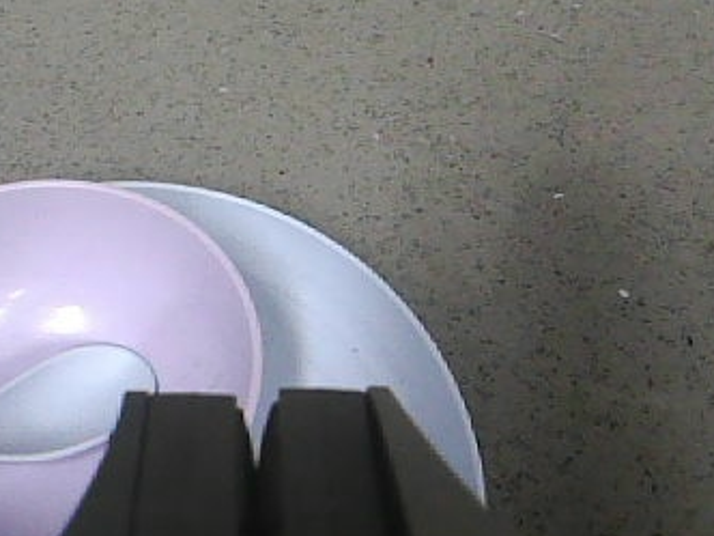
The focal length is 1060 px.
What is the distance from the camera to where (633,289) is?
40.7 cm

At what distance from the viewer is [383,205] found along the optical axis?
0.419m

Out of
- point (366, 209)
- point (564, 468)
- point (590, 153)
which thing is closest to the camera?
point (564, 468)

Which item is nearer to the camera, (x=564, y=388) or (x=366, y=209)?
(x=564, y=388)

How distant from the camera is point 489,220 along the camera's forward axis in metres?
0.420

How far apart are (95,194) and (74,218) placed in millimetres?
11

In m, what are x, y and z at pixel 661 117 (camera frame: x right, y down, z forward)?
(0.128, -0.064, 0.463)

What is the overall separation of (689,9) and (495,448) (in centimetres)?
25.6

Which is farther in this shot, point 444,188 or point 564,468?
point 444,188

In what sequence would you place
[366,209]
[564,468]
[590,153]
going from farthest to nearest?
1. [590,153]
2. [366,209]
3. [564,468]

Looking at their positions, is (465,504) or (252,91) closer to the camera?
(465,504)

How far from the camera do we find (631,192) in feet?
1.428

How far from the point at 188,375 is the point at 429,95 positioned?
18.5 centimetres

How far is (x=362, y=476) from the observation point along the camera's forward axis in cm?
10.4

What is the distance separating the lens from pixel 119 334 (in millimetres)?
349

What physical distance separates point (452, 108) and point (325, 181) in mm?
70

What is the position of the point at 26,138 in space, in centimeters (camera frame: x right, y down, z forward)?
(-13.4, -5.2, 42.3)

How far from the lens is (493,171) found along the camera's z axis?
1.428 ft

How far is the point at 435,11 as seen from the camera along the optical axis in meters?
0.492

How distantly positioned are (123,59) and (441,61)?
14.0cm

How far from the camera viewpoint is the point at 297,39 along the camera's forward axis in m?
0.473

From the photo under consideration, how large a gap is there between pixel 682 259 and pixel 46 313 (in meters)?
0.235

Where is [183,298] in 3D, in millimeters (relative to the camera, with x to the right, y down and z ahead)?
(-55, 10, 337)
